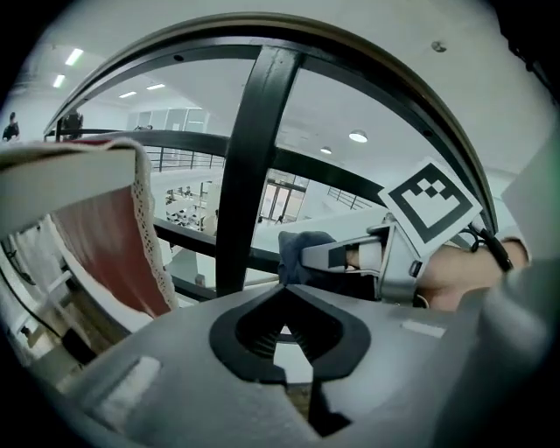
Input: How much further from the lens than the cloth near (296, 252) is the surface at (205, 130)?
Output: 11.8 feet.
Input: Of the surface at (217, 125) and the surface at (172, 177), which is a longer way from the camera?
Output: The surface at (217, 125).
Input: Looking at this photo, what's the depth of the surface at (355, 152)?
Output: 16.1 feet.
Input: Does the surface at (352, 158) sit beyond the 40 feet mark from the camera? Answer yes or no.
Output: No.
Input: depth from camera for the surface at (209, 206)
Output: 24.9 feet.
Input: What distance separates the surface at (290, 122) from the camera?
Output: 17.3 feet.
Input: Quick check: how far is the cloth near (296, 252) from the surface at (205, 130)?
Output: 18.5 feet.
